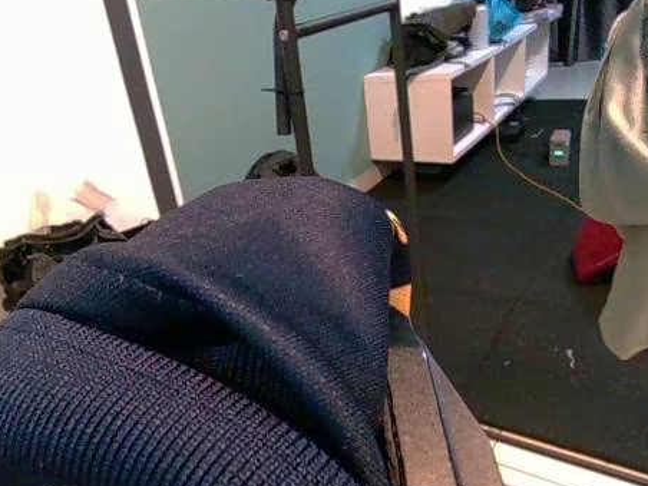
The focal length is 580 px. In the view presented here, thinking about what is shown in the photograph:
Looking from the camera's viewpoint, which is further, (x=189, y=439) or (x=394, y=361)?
(x=394, y=361)

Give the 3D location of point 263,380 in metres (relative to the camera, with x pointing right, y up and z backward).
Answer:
(-0.007, -0.015, -0.064)

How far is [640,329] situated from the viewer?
488mm

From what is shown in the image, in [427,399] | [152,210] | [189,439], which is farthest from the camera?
[152,210]

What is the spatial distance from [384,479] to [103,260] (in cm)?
4.2

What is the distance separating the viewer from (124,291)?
67 millimetres

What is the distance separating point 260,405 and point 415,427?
0.021 m

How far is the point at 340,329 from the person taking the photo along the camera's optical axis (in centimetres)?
7.0

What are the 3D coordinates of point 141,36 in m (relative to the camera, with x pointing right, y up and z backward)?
(-0.411, 0.463, -1.273)

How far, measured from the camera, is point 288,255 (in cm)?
7.4

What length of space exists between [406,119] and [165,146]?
0.703m

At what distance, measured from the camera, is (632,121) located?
1.427ft

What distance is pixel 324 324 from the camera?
0.069 m

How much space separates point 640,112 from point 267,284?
0.449m

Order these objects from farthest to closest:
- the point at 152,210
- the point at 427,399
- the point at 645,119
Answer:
the point at 152,210
the point at 645,119
the point at 427,399

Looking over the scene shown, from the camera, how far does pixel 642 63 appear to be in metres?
0.440

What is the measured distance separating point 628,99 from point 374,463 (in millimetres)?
456

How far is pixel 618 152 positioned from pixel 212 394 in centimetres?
45.0

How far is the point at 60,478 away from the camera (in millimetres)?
59

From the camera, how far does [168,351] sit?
67 millimetres

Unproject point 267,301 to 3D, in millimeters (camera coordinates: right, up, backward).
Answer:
(-7, -7, -67)

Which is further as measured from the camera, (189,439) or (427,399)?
(427,399)
